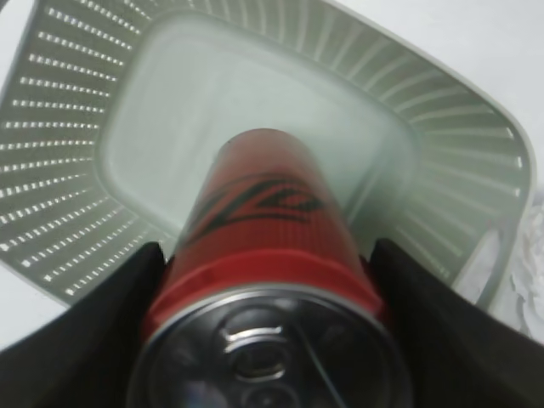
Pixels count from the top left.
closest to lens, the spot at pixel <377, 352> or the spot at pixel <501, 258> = the spot at pixel <377, 352>
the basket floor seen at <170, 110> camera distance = 25 cm
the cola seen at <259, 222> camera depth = 9 cm
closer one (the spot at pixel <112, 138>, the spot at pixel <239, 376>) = the spot at pixel <239, 376>
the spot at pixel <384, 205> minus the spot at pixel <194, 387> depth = 16 cm
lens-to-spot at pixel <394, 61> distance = 16 cm
